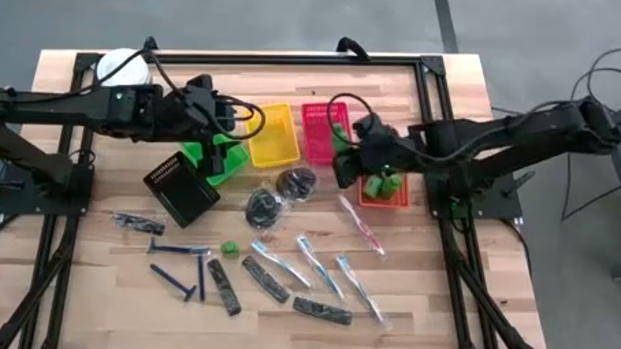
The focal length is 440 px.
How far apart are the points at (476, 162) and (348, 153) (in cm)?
29.5
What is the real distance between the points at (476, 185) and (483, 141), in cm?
22.9
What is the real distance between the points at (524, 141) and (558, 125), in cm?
5.2
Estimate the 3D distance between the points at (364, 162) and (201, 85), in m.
0.34
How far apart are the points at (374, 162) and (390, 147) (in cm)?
3.8
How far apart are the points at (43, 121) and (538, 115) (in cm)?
76.6
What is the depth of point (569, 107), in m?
0.68
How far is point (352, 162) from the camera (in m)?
0.80
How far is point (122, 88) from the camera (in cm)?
65.4
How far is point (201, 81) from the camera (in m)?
0.77
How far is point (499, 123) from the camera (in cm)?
69.8
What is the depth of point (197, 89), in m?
0.66
